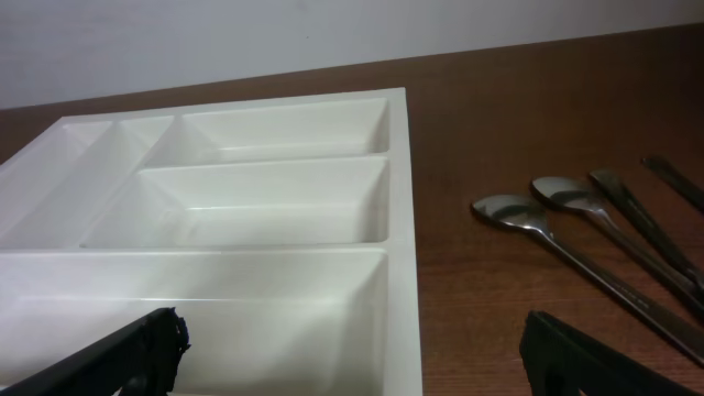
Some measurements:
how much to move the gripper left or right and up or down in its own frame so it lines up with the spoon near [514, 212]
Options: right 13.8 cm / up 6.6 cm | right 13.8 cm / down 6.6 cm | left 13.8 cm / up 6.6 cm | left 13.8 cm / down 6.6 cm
right 13.8 cm / down 6.6 cm
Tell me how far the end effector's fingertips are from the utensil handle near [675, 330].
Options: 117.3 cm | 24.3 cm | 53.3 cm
24.3 cm
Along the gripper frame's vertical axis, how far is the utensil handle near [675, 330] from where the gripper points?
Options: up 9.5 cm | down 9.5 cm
down 9.5 cm
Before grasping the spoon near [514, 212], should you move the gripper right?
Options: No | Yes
Yes
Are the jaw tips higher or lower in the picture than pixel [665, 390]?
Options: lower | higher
higher
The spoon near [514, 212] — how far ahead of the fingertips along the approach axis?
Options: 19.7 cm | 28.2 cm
19.7 cm
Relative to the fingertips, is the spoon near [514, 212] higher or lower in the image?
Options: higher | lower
higher
